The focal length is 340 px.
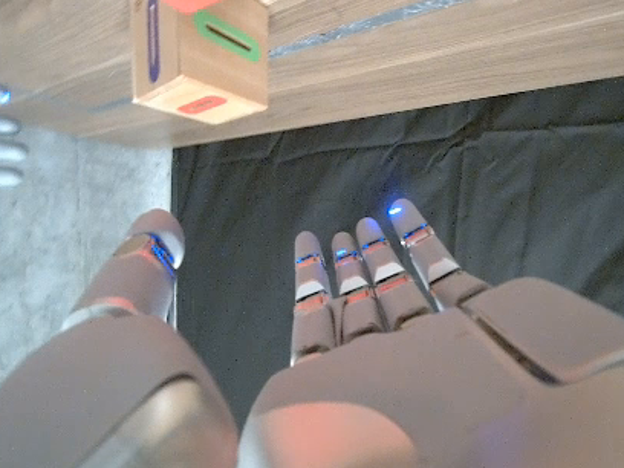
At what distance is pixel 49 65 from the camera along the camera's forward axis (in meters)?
0.511

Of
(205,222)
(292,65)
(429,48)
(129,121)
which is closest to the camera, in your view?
(429,48)

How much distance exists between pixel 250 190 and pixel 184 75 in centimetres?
56.1

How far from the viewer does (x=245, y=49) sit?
32.2 cm

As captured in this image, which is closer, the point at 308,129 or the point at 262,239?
the point at 308,129

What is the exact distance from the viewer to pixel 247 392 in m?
0.908

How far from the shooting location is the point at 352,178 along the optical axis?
0.700 m

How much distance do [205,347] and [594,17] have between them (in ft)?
3.308

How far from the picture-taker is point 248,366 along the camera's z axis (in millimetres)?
899

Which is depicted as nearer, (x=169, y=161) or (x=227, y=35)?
(x=227, y=35)

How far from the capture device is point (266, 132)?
77.3cm

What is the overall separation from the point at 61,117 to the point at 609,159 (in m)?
0.976

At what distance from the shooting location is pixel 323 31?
38.3cm

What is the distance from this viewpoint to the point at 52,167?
81.5cm

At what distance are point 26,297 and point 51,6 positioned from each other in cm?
66.8

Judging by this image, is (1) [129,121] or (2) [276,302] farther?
(2) [276,302]

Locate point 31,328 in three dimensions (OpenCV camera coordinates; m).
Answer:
(-0.642, 0.203, 0.825)

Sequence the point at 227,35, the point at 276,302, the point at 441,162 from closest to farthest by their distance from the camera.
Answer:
the point at 227,35
the point at 441,162
the point at 276,302

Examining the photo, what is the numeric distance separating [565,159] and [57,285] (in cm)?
107.7

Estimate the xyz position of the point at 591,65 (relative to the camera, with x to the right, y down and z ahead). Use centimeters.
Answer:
(35.8, -19.8, 42.2)

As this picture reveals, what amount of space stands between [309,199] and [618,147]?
0.538 meters

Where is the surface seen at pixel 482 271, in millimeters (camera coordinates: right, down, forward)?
(307, 62, 584)

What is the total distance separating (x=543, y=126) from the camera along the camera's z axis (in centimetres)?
52.6
